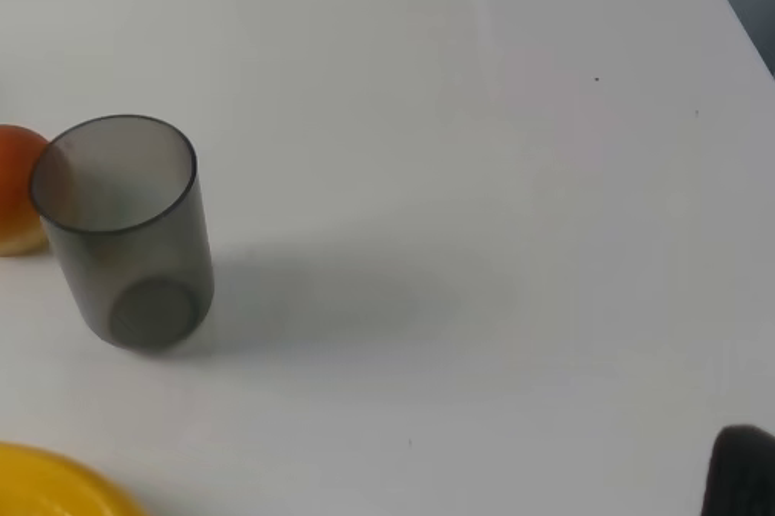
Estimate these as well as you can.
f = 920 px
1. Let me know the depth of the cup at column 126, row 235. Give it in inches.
14.4 in
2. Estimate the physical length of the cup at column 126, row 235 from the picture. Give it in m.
0.111 m
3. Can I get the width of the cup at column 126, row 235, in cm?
6.7 cm
